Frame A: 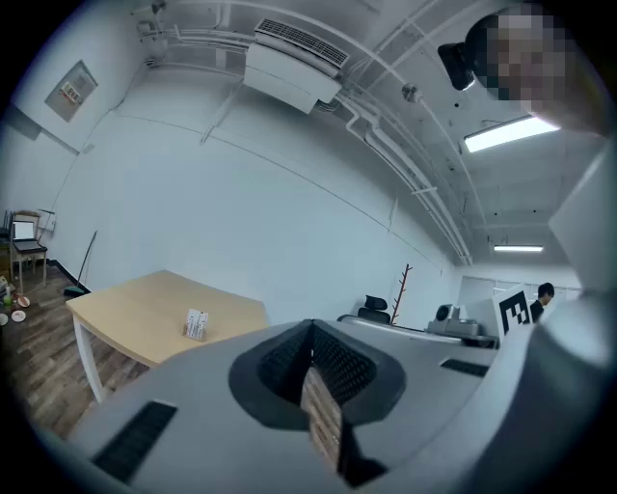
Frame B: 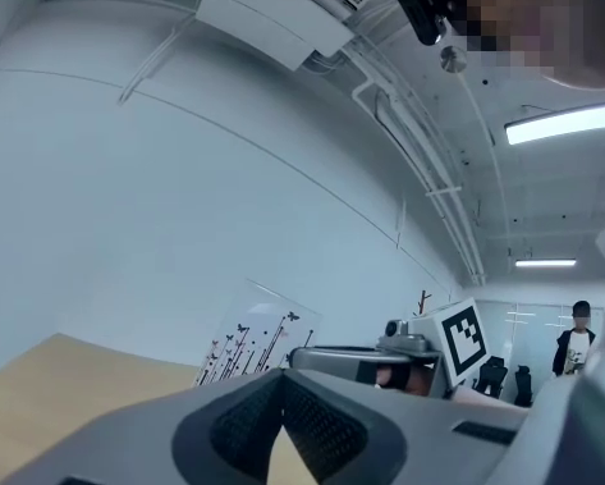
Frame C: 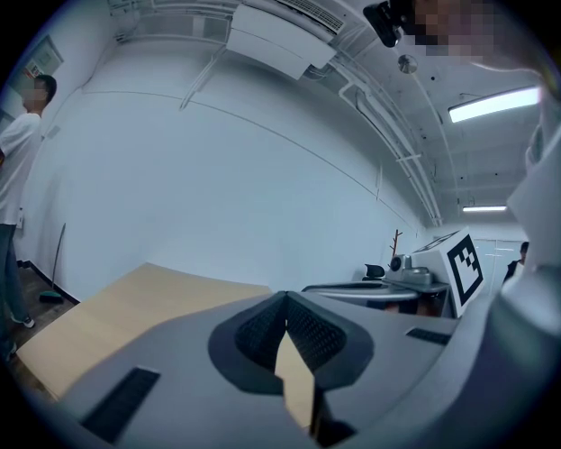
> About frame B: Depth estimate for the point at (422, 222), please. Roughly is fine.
235 centimetres
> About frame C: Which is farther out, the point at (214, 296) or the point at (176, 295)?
the point at (214, 296)
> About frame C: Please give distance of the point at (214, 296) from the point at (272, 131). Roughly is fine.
130 centimetres
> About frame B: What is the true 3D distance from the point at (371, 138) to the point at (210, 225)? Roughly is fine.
179 centimetres
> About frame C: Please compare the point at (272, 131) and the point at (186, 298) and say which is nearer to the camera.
the point at (186, 298)
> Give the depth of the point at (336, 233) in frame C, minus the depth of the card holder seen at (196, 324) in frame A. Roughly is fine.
81 centimetres
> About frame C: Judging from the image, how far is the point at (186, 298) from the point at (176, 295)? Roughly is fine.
6 centimetres
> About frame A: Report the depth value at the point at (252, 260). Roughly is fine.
123 centimetres
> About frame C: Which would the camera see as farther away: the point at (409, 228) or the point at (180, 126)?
the point at (409, 228)
